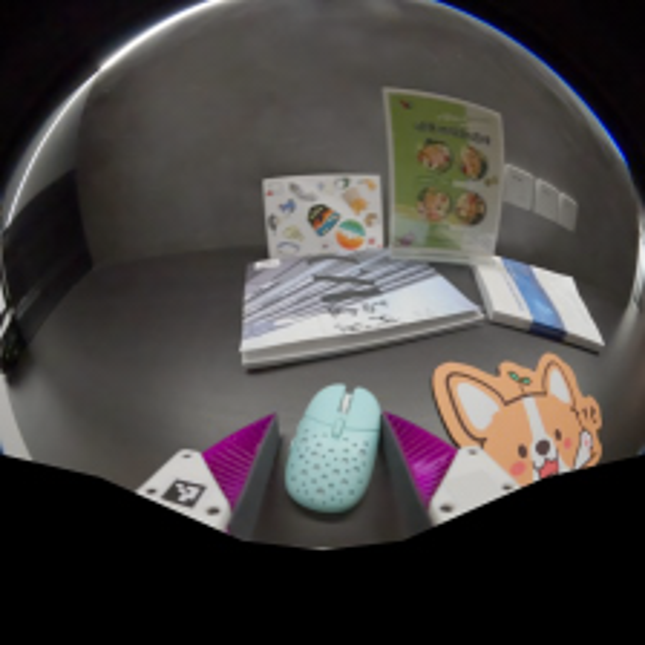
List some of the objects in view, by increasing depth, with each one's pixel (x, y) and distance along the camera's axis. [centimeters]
1. green menu sign: [444, 154]; 29.8 cm
2. gray and white book: [315, 306]; 30.9 cm

